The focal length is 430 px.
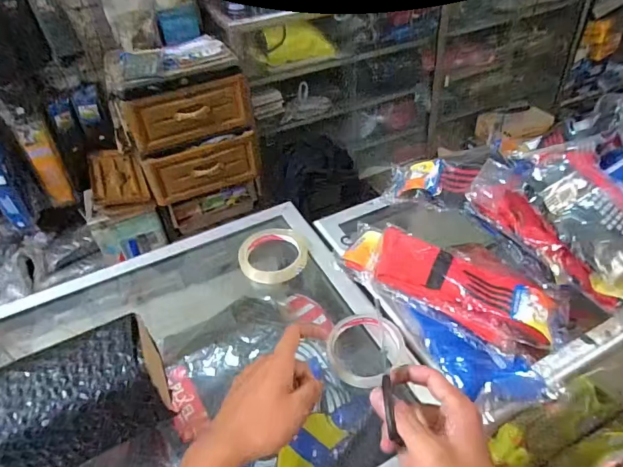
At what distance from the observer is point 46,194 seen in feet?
5.669

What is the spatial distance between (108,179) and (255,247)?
126.1 cm

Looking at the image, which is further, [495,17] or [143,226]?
[495,17]

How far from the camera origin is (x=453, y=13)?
6.357ft

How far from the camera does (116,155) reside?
1.806 m

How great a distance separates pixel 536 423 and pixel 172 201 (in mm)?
1397

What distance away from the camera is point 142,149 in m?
1.518

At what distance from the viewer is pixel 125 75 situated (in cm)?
137.3

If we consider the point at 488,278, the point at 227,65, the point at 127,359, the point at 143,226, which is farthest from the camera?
the point at 143,226

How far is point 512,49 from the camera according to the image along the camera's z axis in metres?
2.308

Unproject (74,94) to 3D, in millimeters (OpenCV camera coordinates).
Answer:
(-914, -536, 1656)

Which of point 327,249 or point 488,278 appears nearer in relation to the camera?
point 488,278

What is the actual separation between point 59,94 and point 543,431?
193.0 centimetres

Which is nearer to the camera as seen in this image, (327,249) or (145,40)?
(327,249)

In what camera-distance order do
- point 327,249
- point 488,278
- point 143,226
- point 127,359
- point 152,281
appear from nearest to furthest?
1. point 127,359
2. point 488,278
3. point 327,249
4. point 143,226
5. point 152,281

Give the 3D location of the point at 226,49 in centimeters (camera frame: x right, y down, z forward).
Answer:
(-31.0, -67.2, 156.6)

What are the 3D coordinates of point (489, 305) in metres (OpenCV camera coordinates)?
(0.217, 0.087, 0.524)

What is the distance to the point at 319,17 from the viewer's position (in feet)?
5.565

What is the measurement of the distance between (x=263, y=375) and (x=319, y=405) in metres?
0.129

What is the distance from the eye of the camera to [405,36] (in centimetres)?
190.0

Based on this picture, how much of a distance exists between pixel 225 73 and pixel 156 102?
0.257 meters

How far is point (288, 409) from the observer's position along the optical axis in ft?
1.309

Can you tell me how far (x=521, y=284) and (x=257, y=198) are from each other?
4.652 ft
